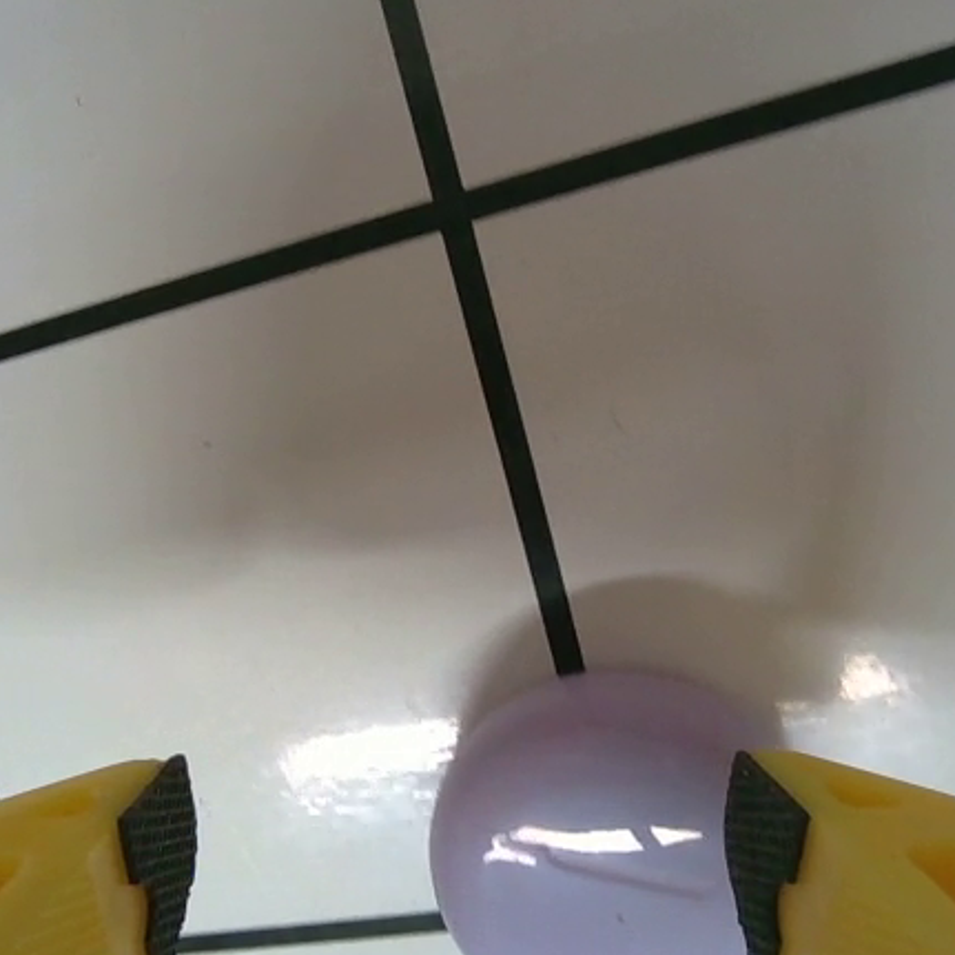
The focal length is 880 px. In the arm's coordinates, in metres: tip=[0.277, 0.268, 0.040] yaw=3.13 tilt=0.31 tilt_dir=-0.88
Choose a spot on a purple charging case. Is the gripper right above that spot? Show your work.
Purple charging case: at (606, 836)
Where the gripper would land: (498, 681)
Error right in the image ≈ 0.015 m
Error up in the image ≈ -0.015 m
Image right, in the arm's axes = (cos(yaw), sin(yaw)) = (cos(3.13), sin(3.13)) = (-1.000, 0.012)
Image up, in the arm's axes = (-sin(yaw), cos(yaw)) = (-0.012, -1.000)
Move = error right * image right + error up * image up = 0.015 * (-1.000, 0.012) + (-0.015) * (-0.012, -1.000) = (-0.015, 0.015) m
New position = tip + move = (0.277, 0.268) + (-0.015, 0.015) = (0.262, 0.283) m
Distance to move = sqrt((-0.015)^2 + 0.015^2) = 0.021 m
Lined up (within 0.02 m)? 0.021 >= 0.02, so no
